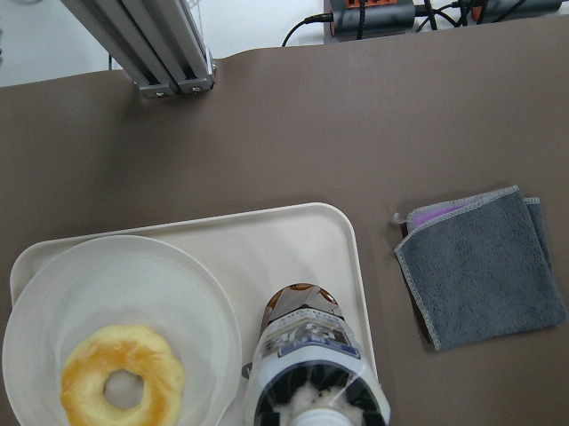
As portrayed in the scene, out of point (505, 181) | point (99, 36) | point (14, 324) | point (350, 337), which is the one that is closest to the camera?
point (350, 337)

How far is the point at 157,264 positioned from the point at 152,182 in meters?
0.08

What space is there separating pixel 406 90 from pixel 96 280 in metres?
0.33

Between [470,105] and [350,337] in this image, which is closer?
[350,337]

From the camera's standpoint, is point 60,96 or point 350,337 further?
point 60,96

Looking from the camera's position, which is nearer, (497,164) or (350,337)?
(350,337)

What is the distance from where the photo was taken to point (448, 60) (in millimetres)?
389

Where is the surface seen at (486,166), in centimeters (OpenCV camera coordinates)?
(18.7, -4.2, 38.2)

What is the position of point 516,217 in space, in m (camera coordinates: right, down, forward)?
(0.207, 0.006, 0.369)

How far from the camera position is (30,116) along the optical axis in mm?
385

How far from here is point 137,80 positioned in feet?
1.15

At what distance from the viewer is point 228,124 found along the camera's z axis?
0.38 metres

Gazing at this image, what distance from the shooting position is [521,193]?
0.37 metres

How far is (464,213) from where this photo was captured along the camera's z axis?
0.37m

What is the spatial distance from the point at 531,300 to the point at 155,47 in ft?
1.24

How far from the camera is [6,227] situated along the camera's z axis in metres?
0.38

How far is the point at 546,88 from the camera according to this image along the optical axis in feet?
1.27

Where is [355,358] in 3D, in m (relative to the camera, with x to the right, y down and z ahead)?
(0.034, 0.072, 0.203)

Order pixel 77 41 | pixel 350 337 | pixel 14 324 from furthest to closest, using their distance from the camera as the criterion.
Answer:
1. pixel 77 41
2. pixel 14 324
3. pixel 350 337

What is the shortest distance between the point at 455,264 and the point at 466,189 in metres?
0.07

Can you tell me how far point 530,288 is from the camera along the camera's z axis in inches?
14.36

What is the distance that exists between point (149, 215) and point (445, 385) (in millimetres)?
309

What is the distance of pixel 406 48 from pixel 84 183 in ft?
1.07
